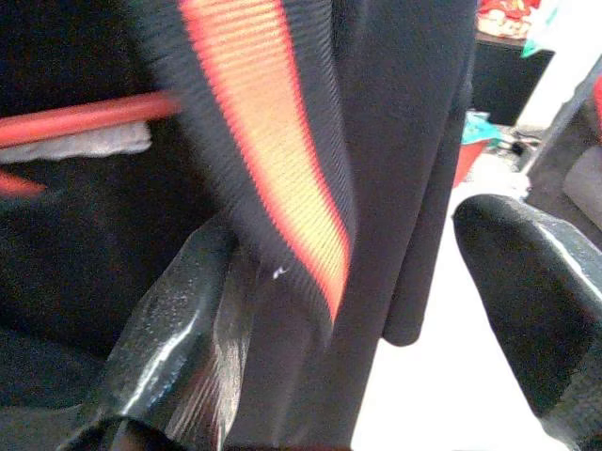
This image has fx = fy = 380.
- less depth (the surface at [135, 107] vs the surface at [546, 411]): The surface at [546, 411].
- true distance the surface at [483, 272] to the surface at [530, 267]: 0.017 m.
- estimated 3D distance, the surface at [546, 411] to the surface at [297, 19]: 0.082 m.
- estimated depth of the surface at [297, 19]: 0.070 m.
- point-to-point distance the surface at [135, 107]–the surface at [234, 172]: 0.043 m.
- the surface at [483, 272] distance from viewpoint: 0.088 m.
- the surface at [530, 267] z-depth: 0.071 m.
